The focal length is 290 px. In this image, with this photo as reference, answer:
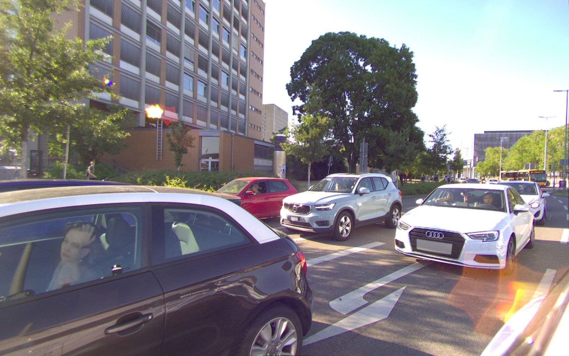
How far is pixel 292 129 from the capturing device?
607 inches

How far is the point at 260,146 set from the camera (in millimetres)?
35148

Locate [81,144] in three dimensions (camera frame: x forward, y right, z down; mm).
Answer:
(25131, -17032, -2456)

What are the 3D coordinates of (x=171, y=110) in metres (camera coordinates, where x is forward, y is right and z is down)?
(38.28, -14.24, -8.06)

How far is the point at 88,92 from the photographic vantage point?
8243 millimetres

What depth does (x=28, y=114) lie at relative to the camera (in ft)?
24.0

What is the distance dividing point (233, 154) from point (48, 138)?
1473 cm

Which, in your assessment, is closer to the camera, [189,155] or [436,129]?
[189,155]

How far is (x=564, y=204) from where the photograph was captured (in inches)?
663

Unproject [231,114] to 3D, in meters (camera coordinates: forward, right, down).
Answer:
(53.43, -8.91, -10.44)

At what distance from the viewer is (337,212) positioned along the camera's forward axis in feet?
22.5

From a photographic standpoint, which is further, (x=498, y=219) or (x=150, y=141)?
(x=150, y=141)

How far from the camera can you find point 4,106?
708cm

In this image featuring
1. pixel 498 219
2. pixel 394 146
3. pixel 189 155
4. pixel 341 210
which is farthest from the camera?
pixel 189 155

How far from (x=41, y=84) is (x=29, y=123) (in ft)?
5.25

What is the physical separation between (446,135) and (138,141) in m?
32.2

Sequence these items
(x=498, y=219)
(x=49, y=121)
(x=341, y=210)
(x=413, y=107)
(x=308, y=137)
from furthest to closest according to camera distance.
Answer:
(x=413, y=107), (x=308, y=137), (x=49, y=121), (x=341, y=210), (x=498, y=219)

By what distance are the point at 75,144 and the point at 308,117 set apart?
21.5 metres

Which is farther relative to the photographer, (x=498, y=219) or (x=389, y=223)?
(x=389, y=223)

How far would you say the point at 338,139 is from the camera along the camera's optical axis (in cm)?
3540

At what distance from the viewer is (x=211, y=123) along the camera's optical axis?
156 ft

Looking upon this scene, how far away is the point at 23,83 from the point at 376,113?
30.7m

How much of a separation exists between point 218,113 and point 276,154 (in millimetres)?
29838
